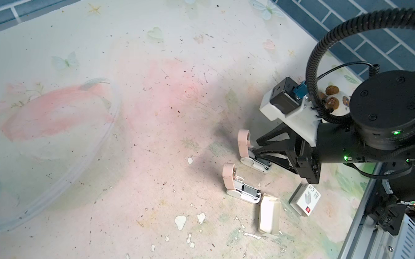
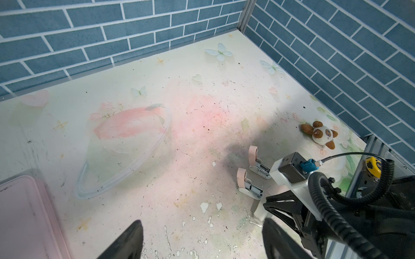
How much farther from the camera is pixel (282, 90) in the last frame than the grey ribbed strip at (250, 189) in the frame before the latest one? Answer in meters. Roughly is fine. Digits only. 0.21
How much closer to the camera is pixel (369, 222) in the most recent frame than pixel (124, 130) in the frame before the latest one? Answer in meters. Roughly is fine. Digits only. 0.18
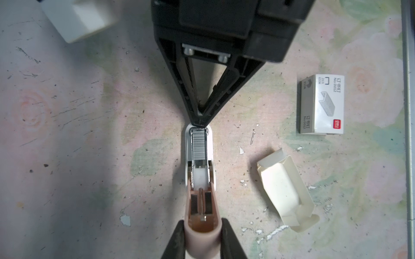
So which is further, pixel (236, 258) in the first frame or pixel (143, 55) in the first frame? pixel (143, 55) in the first frame
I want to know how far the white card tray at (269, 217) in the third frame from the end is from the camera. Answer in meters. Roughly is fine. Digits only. 0.37
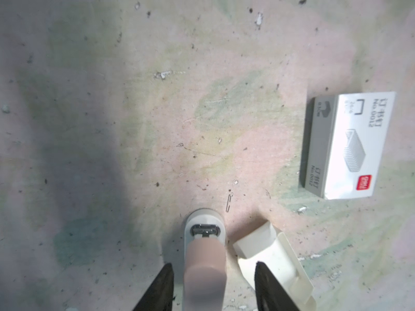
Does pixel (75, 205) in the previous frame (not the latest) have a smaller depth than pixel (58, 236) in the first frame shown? yes
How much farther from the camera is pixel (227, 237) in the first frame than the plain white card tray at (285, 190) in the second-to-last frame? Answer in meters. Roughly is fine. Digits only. 0.17
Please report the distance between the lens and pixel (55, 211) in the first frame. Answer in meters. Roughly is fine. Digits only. 0.27
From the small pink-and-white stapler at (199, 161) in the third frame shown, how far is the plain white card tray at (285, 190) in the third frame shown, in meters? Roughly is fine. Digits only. 0.10
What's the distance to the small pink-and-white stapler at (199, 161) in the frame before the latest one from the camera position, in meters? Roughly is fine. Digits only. 0.14
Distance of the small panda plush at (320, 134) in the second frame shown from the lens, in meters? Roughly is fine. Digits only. 0.46
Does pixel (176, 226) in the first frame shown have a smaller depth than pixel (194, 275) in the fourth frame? no
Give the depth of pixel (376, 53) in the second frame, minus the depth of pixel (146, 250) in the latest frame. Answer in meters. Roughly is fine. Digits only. 0.35
